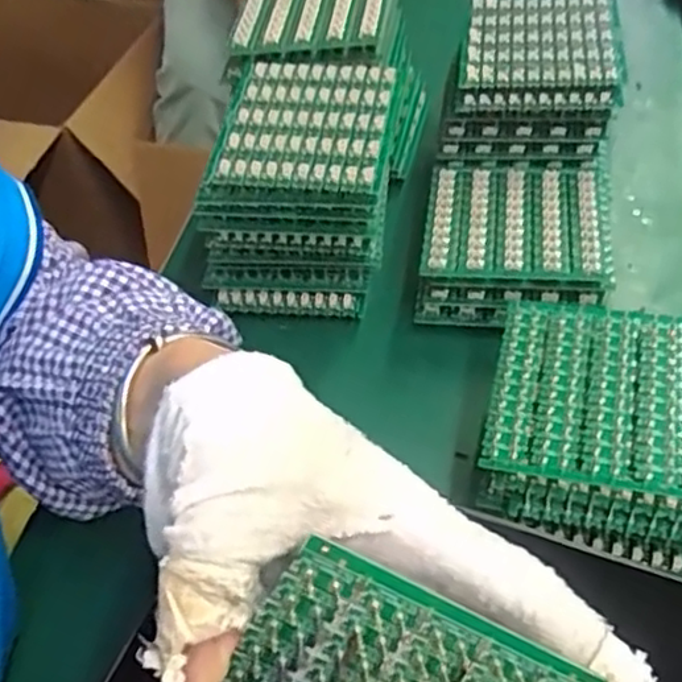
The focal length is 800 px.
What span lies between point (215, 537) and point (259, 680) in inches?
1.35

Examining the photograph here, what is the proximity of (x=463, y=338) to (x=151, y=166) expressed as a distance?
0.922 metres

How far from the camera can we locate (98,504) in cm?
34.6

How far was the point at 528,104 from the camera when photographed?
1.322 ft

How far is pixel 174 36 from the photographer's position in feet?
3.586

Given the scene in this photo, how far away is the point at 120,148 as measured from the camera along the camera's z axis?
1202 mm

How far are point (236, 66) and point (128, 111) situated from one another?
2.673ft

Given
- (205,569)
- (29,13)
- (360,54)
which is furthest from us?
(29,13)

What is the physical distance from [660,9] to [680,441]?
437mm

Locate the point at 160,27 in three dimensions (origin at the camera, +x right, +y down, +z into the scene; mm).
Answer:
(-256, -444, 1122)

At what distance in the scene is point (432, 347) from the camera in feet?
1.340

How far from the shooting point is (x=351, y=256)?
0.395 meters

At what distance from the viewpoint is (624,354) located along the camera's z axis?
1.024ft

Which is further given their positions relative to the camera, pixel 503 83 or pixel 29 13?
pixel 29 13

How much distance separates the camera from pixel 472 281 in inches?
15.17

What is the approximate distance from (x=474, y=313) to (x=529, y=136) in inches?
4.18

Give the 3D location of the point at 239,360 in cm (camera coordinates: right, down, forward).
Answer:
(-2.9, 0.6, 23.1)

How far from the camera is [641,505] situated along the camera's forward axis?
28.3 centimetres

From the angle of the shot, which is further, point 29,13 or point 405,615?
point 29,13

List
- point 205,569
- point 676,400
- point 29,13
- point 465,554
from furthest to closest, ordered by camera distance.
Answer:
point 29,13 > point 676,400 > point 465,554 > point 205,569

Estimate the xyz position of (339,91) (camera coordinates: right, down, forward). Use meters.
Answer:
(-0.001, -0.124, 0.392)

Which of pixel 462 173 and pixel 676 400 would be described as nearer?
pixel 676 400

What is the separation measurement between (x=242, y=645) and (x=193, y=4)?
1.069 meters
